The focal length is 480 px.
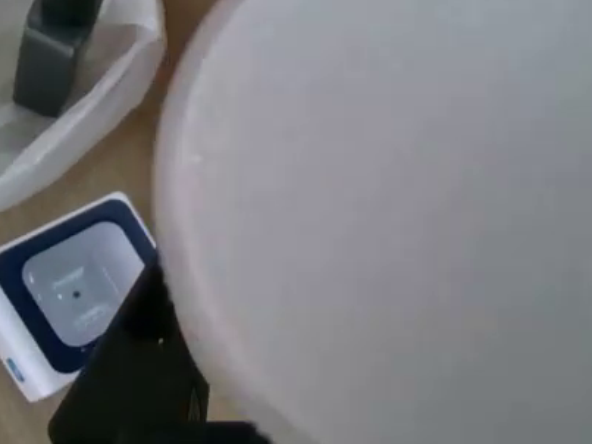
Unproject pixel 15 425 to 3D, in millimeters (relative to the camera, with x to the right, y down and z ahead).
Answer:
(-184, 134, 316)

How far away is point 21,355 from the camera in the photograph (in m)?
0.283

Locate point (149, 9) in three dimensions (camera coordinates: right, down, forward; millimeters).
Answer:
(-98, -143, 320)

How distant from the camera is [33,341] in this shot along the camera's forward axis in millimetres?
280

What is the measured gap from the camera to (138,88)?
358mm

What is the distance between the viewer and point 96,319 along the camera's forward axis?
11.58 inches

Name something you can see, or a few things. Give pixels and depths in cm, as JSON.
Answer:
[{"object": "scanner", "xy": [62, 299], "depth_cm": 28.6}]

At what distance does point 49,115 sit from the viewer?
1.081ft

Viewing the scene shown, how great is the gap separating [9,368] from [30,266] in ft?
0.238

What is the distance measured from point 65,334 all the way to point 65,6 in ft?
0.645

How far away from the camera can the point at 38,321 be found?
0.920 feet

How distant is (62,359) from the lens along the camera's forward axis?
283mm

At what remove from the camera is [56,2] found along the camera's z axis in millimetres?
285
